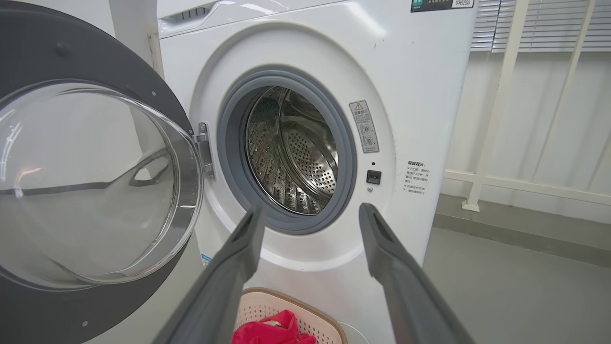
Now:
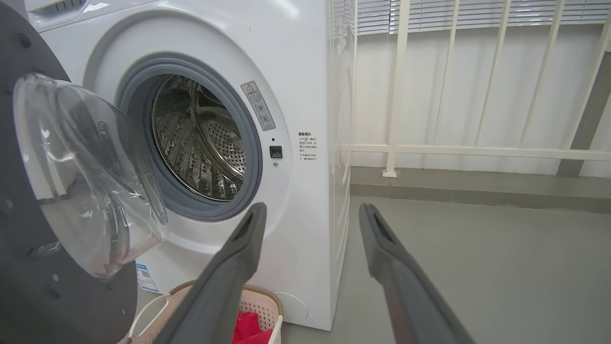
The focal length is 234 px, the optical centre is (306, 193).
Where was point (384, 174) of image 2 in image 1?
[464, 205]
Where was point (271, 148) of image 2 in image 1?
[369, 172]
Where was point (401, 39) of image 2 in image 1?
[508, 60]
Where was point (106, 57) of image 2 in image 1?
[220, 64]
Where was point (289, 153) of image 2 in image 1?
[391, 181]
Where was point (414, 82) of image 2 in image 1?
[515, 107]
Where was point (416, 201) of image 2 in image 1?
[500, 244]
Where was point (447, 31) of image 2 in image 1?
[568, 53]
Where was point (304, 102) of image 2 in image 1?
[423, 129]
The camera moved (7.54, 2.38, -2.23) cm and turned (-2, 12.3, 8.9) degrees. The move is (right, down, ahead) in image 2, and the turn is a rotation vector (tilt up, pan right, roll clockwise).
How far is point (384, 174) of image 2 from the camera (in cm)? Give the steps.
Match in image 1: (464, 205)
Lens distortion: small
Corrected for the turn = (464, 205) rotated by (2, -12.3, -8.9) degrees = (399, 178)
Disparity in x = 399 - 384 = 15 px
Pixels from centre = 399 - 306 = 93 px
Depth = (focal length · move right - pixels from centre · move ahead) / disparity = (234 · 7.54 - 93 · (-2.23)) / 15 = (1764.36 - (-207.39)) / 15 = 1971.75 / 15 = 131.4 cm
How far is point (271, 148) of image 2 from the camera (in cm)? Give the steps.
Match in image 1: (369, 172)
Lens distortion: small
Corrected for the turn = (369, 172) rotated by (2, -12.3, -8.9) degrees = (313, 159)
Disparity in x = 313 - 271 = 42 px
Pixels from centre = 313 - 306 = 7 px
Depth = (focal length · move right - pixels from centre · move ahead) / disparity = (234 · 7.54 - 7 · (-2.23)) / 42 = (1764.36 - (-15.61)) / 42 = 1779.97 / 42 = 42.4 cm
